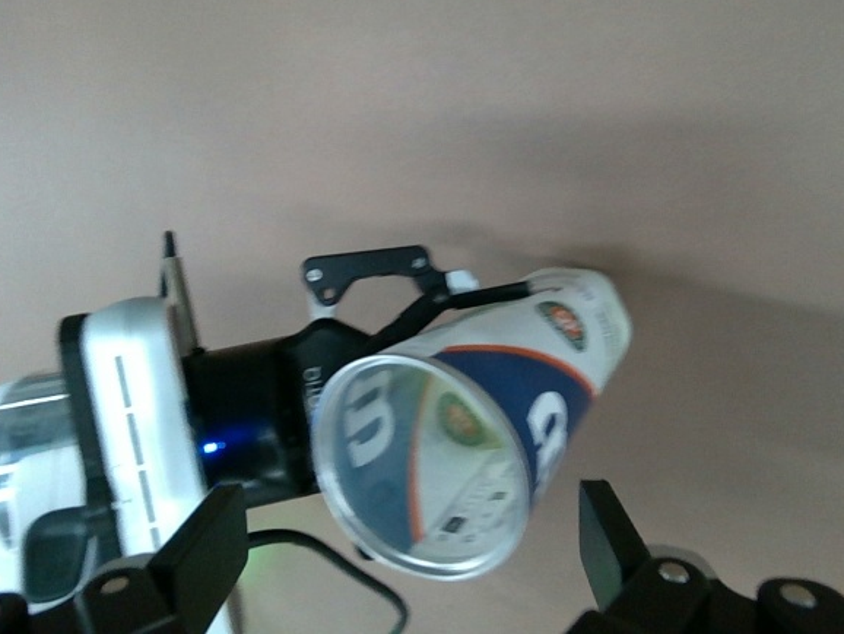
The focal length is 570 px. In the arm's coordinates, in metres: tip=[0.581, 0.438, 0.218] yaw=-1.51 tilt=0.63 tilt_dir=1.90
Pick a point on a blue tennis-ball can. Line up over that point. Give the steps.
Blue tennis-ball can: at (548, 371)
Where the gripper would land: (587, 344)
Offset right in the picture ≈ 0.004 m
Offset up in the picture ≈ 0.008 m, after correcting for the viewing angle (in raw pixels, the point is below the landing spot)
Picture right, in the arm's axes = (cos(yaw), sin(yaw)) = (cos(-1.51), sin(-1.51)) = (0.061, -0.998)
Picture up, in the arm's axes = (-sin(yaw), cos(yaw)) = (0.998, 0.061)
Move = offset right × picture right + offset up × picture up = 0.004 × (0.061, -0.998) + 0.008 × (0.998, 0.061) = (0.008, -0.004) m
Goal = tip + move = (0.581, 0.438) + (0.008, -0.004) = (0.589, 0.434) m
Distance to move = √(0.008² + (-0.004)²) = 0.009 m
Lined up to begin with (within 0.02 m)? 0.009 < 0.02, so yes
